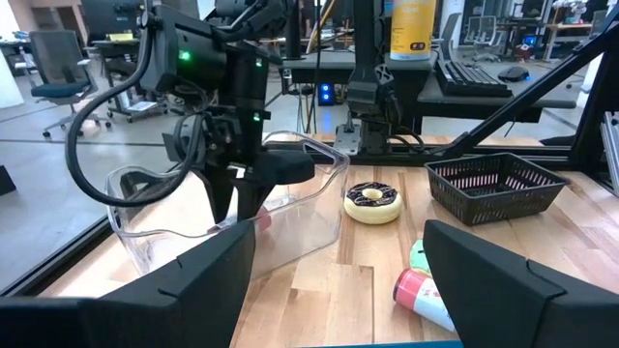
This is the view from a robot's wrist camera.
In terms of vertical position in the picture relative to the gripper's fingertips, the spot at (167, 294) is further down.
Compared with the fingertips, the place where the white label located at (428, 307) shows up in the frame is lower.
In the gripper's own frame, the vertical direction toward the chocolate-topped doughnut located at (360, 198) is down.
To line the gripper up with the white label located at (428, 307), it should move 9.3 centimeters right and 14.8 centimeters down.
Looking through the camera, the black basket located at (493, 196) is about 38.9 centimeters away.
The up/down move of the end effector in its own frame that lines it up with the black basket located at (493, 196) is 10.1 centimeters down.
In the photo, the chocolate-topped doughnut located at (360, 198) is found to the right of the gripper.
